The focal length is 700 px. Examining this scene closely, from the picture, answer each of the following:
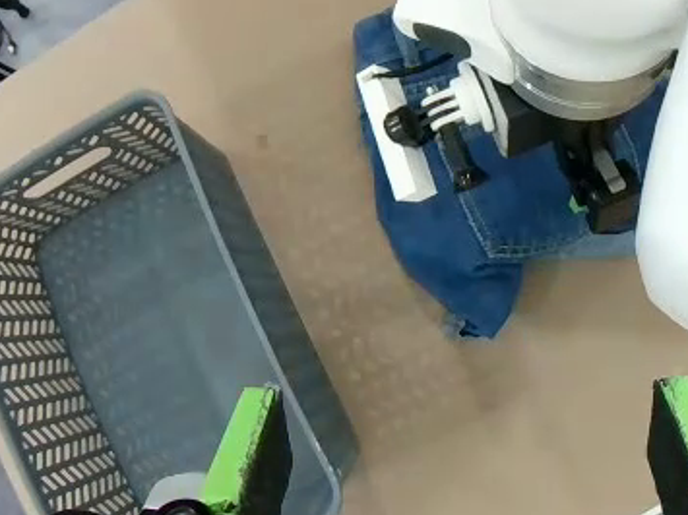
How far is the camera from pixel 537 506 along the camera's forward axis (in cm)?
51.1

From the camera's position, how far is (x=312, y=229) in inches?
21.83

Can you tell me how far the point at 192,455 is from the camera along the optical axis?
56.2cm

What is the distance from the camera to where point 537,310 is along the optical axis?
0.518 m

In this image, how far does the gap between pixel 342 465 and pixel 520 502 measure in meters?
0.156

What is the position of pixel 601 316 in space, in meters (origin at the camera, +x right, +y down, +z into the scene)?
(0.194, 0.048, 0.508)

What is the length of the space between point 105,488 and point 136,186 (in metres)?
0.254

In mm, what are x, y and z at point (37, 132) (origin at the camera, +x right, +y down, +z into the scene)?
(-291, -109, 612)

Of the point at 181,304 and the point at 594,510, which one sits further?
the point at 181,304

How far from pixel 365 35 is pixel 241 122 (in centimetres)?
12.6

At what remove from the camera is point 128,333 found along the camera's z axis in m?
0.578

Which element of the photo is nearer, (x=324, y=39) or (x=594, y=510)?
(x=594, y=510)

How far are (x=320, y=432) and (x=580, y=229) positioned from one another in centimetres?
22.5

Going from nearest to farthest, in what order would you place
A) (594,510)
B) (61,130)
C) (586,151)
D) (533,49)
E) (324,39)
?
(533,49), (586,151), (594,510), (324,39), (61,130)

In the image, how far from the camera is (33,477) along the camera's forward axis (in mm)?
467

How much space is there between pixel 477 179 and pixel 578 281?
0.662 feet

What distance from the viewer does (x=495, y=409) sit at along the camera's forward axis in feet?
1.709

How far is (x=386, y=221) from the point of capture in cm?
50.3

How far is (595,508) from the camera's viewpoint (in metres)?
0.502

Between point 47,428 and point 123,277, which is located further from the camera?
point 123,277

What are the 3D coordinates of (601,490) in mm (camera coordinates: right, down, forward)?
(194, 187, 502)

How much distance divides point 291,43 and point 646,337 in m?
0.372

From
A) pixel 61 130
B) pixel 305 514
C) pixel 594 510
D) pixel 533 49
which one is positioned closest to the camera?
pixel 533 49
